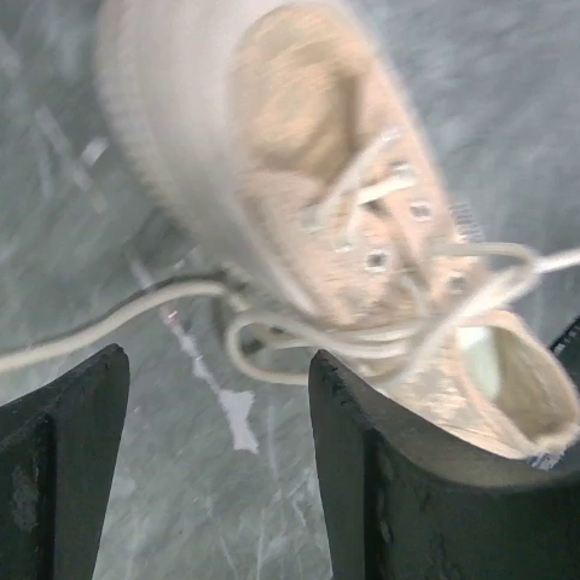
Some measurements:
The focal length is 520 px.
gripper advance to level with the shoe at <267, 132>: 3.0 in.
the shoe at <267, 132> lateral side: Right.
